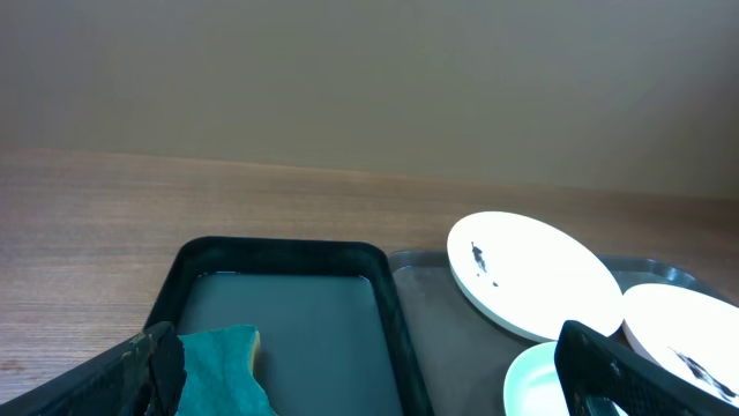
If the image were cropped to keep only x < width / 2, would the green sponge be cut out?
no

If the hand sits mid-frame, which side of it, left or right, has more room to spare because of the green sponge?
right

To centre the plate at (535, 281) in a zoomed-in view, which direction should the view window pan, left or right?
right

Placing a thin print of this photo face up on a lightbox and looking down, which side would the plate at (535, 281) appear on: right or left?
right

